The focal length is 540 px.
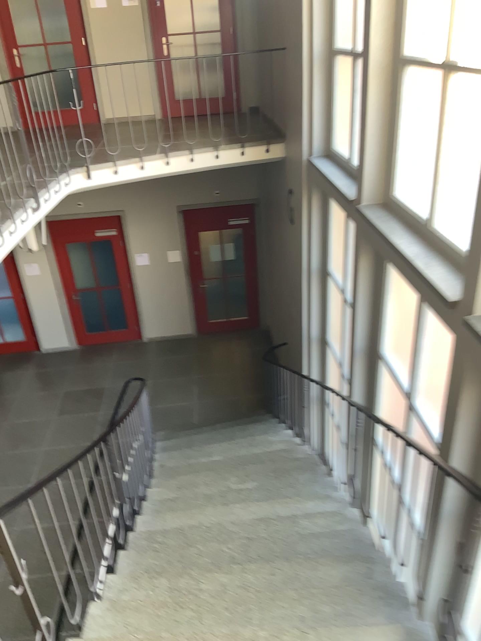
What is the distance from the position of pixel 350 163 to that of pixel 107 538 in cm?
335

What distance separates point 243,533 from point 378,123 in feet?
9.27

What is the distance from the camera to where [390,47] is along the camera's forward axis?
324 centimetres

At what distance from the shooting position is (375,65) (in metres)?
3.32

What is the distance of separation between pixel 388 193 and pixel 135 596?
289cm

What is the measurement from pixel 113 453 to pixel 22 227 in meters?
1.97

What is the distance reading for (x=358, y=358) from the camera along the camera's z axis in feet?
14.3

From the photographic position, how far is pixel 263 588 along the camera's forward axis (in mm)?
2857

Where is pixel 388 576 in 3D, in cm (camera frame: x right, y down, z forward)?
(77, 134, 281)

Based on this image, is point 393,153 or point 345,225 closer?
point 393,153

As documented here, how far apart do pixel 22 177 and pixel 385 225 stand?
283 cm

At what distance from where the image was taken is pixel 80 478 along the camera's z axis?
9.20 ft

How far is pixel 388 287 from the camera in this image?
3787mm

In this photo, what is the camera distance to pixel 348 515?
3.72 metres

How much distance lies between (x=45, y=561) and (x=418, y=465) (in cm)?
172

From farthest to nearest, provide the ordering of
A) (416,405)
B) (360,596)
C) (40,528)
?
(416,405) → (360,596) → (40,528)

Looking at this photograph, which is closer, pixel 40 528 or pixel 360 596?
pixel 40 528

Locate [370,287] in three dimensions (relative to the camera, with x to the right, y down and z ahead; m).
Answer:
(0.96, -0.23, 4.00)

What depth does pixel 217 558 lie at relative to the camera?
3.24 m

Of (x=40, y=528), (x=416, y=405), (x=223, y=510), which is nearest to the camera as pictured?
(x=40, y=528)

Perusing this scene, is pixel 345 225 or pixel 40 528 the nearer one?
pixel 40 528

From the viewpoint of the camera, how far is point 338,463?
4531mm

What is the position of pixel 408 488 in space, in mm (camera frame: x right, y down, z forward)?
(809, 823, 2611)
